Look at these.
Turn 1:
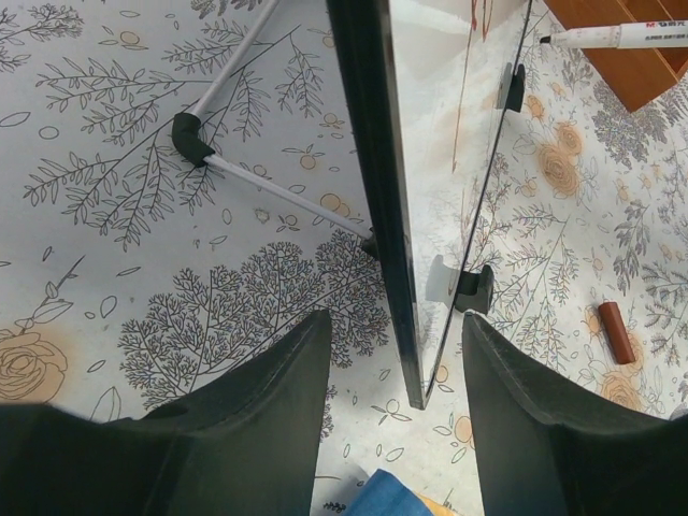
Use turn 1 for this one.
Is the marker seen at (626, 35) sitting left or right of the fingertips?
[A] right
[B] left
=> [A]
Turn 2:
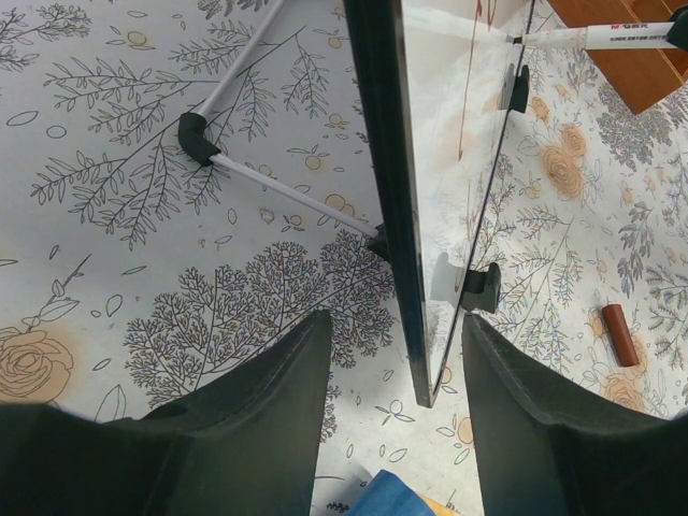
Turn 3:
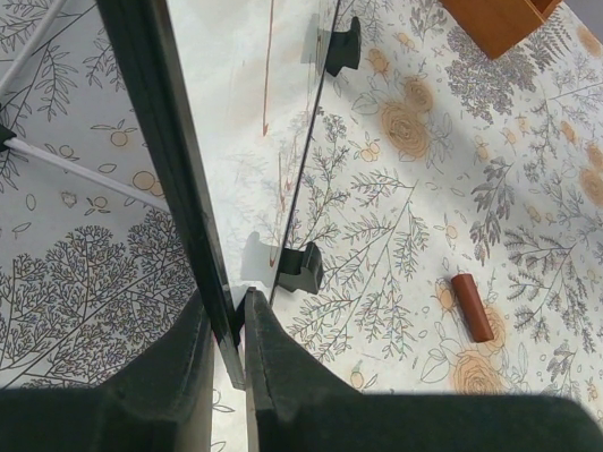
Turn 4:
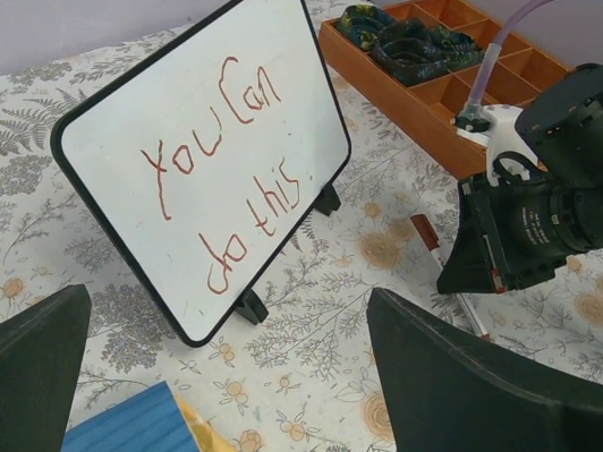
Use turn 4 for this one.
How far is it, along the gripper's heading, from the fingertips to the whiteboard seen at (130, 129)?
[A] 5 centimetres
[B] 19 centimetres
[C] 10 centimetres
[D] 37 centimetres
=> [B]
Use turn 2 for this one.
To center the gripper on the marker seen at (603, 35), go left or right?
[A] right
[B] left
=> [A]
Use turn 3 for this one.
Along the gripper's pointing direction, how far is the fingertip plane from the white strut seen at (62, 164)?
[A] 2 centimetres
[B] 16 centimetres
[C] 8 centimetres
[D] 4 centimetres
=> [C]
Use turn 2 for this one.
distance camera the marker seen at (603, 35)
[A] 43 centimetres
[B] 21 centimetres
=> [B]
